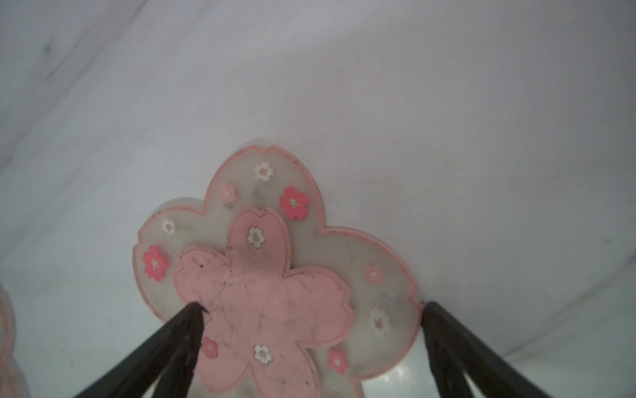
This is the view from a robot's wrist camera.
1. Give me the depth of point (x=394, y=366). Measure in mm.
Roughly 101 mm
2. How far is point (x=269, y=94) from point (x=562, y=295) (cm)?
Roughly 14.5 cm
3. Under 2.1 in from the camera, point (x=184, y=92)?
No
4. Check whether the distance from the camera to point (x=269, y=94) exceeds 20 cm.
No
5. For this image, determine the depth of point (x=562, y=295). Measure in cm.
Roughly 8.5 cm
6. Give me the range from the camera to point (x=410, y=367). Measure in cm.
Roughly 10.0 cm
